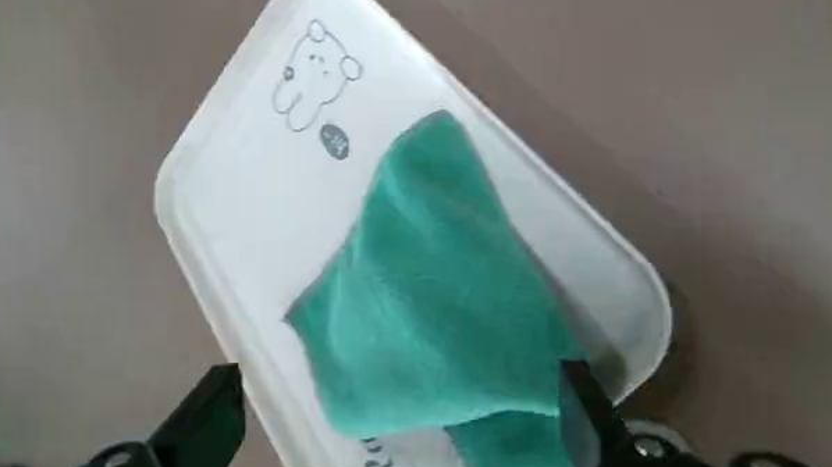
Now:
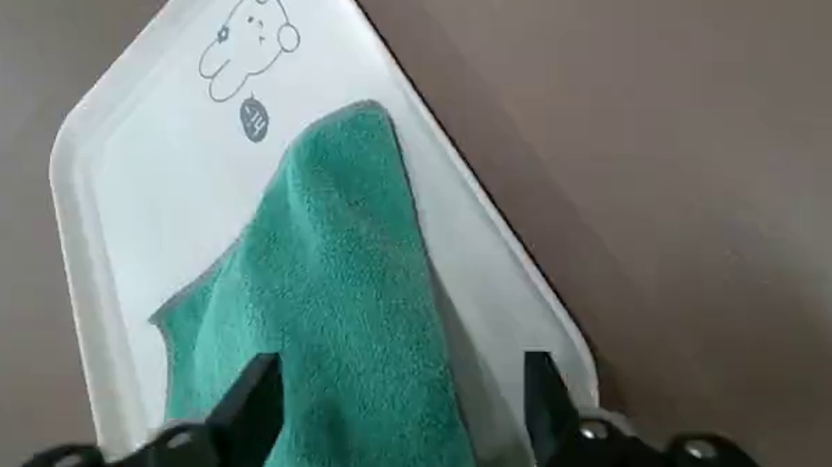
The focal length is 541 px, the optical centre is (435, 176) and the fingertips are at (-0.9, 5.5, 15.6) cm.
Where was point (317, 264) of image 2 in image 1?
[435, 244]
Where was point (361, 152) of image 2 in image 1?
[445, 153]
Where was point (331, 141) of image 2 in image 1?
[419, 148]
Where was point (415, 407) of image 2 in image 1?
[538, 332]
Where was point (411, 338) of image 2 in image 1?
[523, 284]
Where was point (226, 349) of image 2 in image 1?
[368, 325]
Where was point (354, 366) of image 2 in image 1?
[482, 313]
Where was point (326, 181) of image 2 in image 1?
[423, 181]
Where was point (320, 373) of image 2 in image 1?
[455, 324]
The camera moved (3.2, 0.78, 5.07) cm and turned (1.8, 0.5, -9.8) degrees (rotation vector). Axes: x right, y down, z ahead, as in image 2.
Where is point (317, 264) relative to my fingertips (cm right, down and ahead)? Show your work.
Same point in image 1: (435, 244)
Lens distortion: small
Corrected for the turn = (435, 244) rotated by (-1.8, -0.5, 9.8) degrees = (417, 260)
Parallax in x = 417 - 317 = 100 px
Pixels from centre = 417 - 435 = -18 px
Depth = (focal length · move right - pixels from centre · move ahead) / parallax = (541 · 3.2 - (-18) · 5.07) / 100 = (1731.2 - (-91.26)) / 100 = 1822.46 / 100 = 18.2 cm
Right of the camera = (x - centre x) · depth / focal length = (317 - 435) · 18.2 / 541 = -4.0 cm
Down from the camera = (y - centre y) · depth / focal length = (264 - 176) · 18.2 / 541 = 3.0 cm
Offset = (right, down, depth) - fingertips = (-4.0, 3.0, 18.2) - (-0.9, 5.5, 15.6) = (-3.1, -2.5, 2.6) cm
Between the fingers? no
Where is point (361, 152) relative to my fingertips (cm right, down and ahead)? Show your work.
Same point in image 1: (445, 153)
Lens distortion: small
Corrected for the turn = (445, 153) rotated by (-1.8, -0.5, 9.8) degrees = (443, 172)
Parallax in x = 443 - 361 = 82 px
Pixels from centre = 443 - 435 = 8 px
Depth = (focal length · move right - pixels from centre · move ahead) / parallax = (541 · 3.2 - 8 · 5.07) / 82 = (1731.2 - 40.56) / 82 = 1690.64 / 82 = 20.6 cm
Right of the camera = (x - centre x) · depth / focal length = (361 - 435) · 20.6 / 541 = -2.8 cm
Down from the camera = (y - centre y) · depth / focal length = (152 - 176) · 20.6 / 541 = -0.9 cm
Offset = (right, down, depth) - fingertips = (-2.8, -0.9, 20.6) - (-0.9, 5.5, 15.6) = (-1.9, -6.4, 5.0) cm
Between the fingers? no
